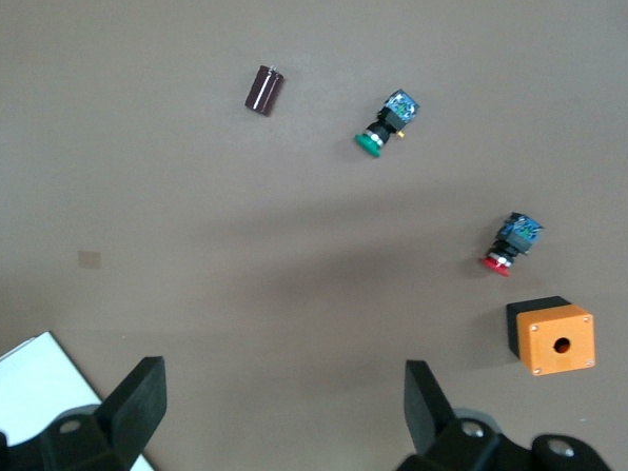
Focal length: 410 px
Query: Determine whether the small orange block near (550,331) is positioned to the right of the gripper in the frame.
Result: yes
Query: Can you tell how far the small orange block near (550,331) is from the camera? Answer in meters.
Result: approx. 0.492 meters
